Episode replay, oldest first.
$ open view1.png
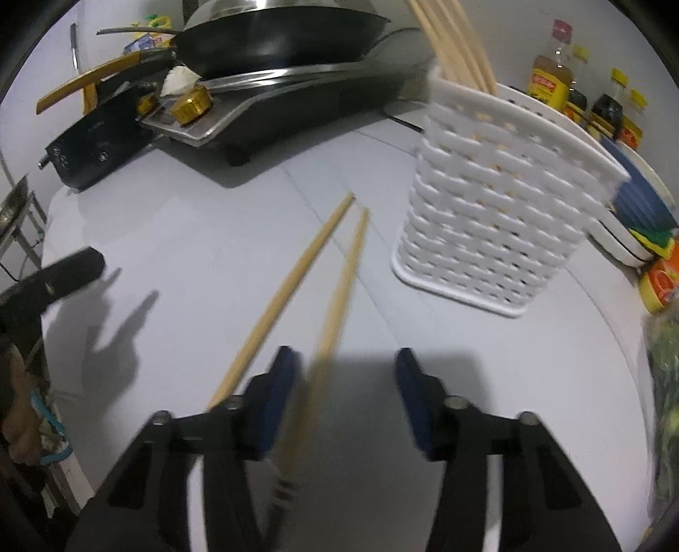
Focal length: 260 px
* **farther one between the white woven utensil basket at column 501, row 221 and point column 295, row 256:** Point column 295, row 256
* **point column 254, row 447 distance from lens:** 6.1 cm
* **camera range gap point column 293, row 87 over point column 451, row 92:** 12.2 cm
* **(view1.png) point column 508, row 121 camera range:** 6.3 cm
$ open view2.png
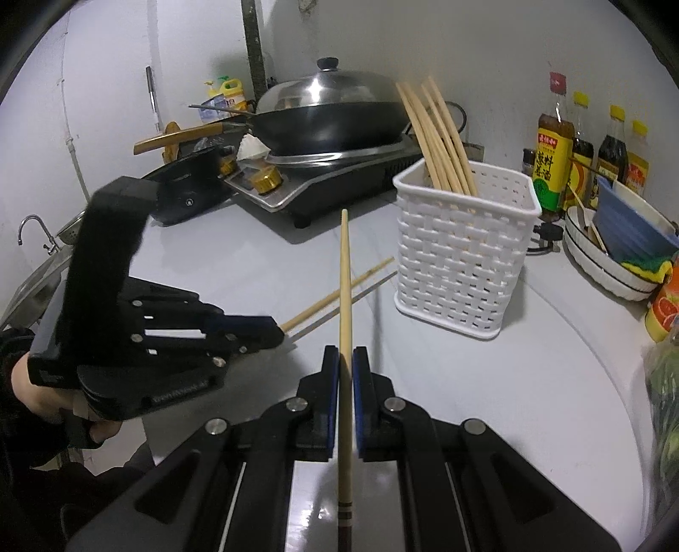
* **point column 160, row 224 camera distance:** 52.2 cm
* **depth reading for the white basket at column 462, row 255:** 15.9 cm
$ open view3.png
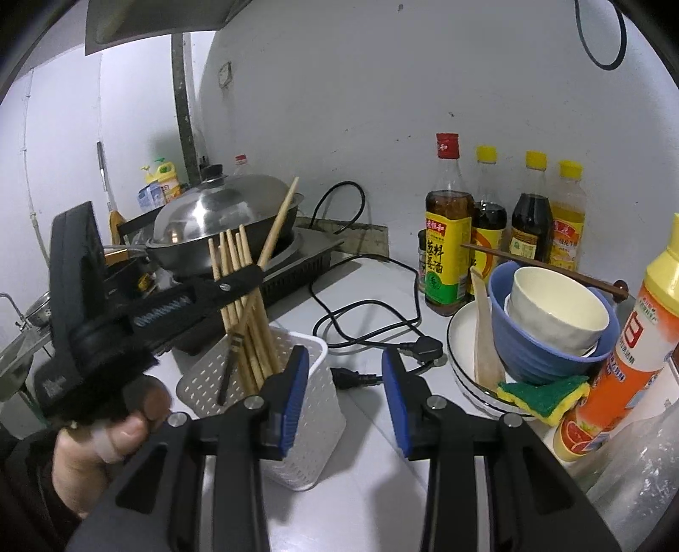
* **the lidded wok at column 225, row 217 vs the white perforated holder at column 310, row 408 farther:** The lidded wok
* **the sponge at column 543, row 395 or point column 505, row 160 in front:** The sponge at column 543, row 395
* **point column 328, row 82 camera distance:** 44.3 cm
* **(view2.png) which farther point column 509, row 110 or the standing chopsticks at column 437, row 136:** Point column 509, row 110
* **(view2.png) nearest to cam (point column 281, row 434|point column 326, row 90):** Point column 281, row 434
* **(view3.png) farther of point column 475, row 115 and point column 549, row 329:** Point column 475, row 115
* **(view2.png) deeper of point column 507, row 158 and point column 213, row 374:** Point column 507, row 158
